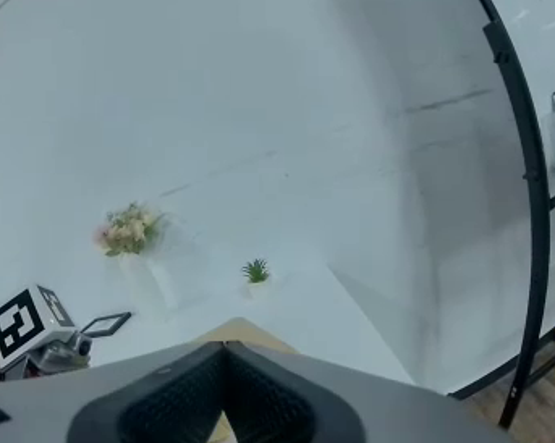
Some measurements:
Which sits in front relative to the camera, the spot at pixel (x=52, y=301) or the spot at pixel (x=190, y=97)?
spot at pixel (x=52, y=301)

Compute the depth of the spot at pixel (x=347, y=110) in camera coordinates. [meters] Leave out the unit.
0.603

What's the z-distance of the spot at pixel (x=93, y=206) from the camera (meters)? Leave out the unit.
0.591

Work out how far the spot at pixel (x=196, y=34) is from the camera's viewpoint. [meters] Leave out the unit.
0.543

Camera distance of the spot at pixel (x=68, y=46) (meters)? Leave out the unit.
0.508

